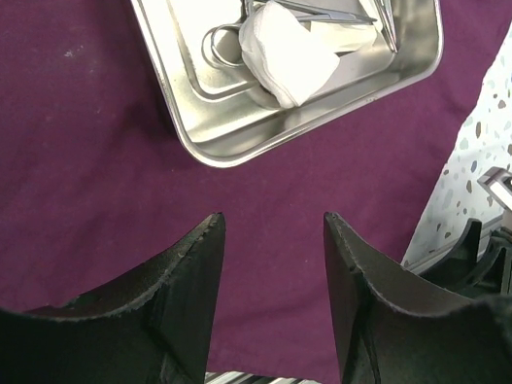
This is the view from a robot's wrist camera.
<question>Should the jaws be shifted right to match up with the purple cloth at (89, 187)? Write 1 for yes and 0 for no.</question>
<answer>0</answer>
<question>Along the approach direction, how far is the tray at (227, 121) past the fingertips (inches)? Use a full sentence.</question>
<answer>Along the gripper's pointing direction, the tray at (227, 121) lies ahead of the fingertips by 4.2 inches.</answer>
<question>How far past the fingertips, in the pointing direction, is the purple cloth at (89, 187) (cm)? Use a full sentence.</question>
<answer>The axial distance from the jaws to the purple cloth at (89, 187) is 4.7 centimeters.</answer>
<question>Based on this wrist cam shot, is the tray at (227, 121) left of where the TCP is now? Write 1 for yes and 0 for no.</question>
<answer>1</answer>
